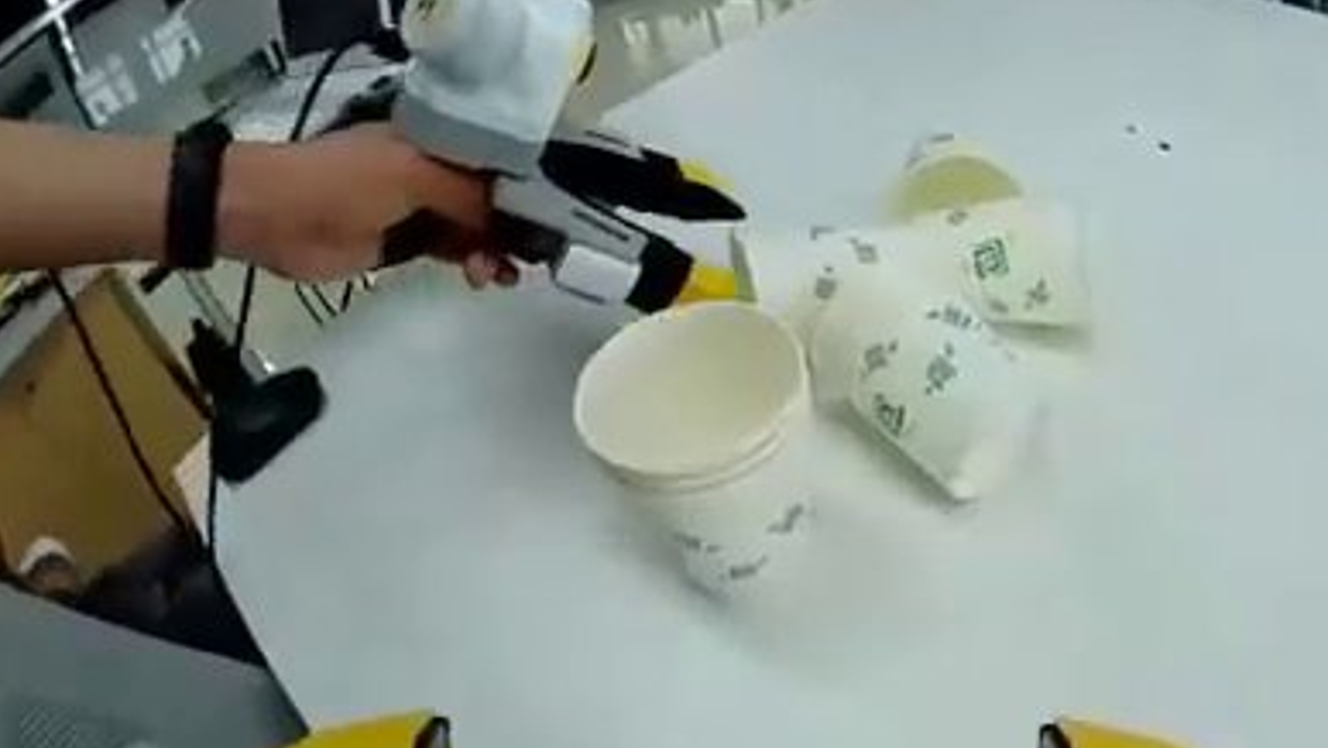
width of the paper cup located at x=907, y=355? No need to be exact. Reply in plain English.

60 millimetres, roughly.

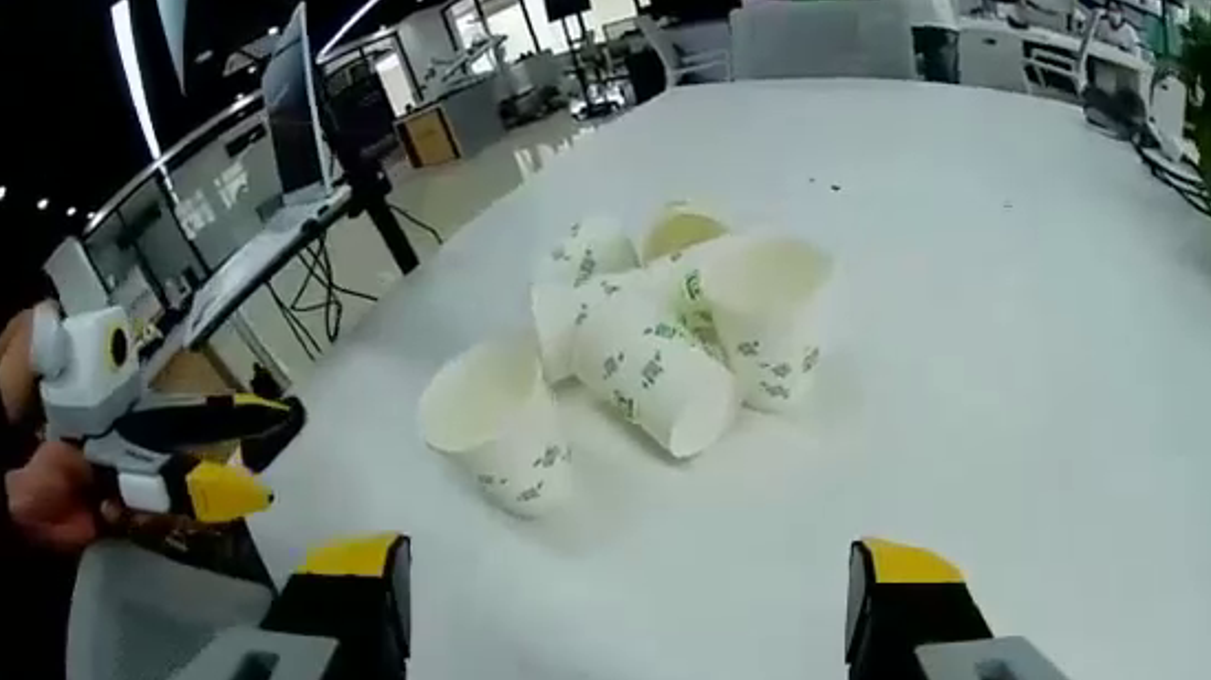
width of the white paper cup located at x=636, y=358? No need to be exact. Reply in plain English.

58 millimetres, roughly.

